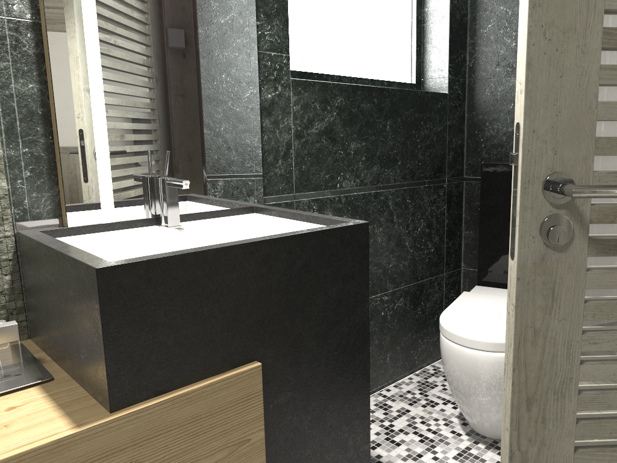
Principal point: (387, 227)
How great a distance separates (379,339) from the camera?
8.86ft

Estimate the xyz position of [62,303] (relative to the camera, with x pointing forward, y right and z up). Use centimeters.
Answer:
(127, -79, -18)

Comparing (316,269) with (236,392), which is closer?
(236,392)

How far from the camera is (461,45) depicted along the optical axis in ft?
9.56

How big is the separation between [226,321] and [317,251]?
0.32 m

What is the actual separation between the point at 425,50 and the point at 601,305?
87.6 inches

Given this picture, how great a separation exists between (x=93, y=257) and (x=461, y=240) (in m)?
2.25

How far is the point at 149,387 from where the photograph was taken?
1192mm

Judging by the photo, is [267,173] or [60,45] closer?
[60,45]

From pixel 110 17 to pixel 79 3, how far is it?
9cm

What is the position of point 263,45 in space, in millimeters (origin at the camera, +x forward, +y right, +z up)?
(2002, -472, 692)

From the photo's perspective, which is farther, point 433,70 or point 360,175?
point 433,70

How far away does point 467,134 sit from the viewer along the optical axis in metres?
3.04

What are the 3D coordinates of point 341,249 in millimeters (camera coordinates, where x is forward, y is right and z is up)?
(1580, -138, -65)

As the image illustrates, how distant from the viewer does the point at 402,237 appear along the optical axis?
8.98 ft

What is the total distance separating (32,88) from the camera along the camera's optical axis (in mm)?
1481

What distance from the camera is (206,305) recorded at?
1.27m

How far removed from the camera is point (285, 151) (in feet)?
7.01

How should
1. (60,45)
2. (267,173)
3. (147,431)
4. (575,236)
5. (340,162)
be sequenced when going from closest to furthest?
(575,236) < (147,431) < (60,45) < (267,173) < (340,162)

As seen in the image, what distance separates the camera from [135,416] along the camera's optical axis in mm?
1152

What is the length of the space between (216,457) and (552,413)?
0.83 meters

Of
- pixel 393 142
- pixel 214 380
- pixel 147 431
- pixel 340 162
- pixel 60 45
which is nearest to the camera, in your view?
pixel 147 431

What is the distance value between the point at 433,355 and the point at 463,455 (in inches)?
35.2
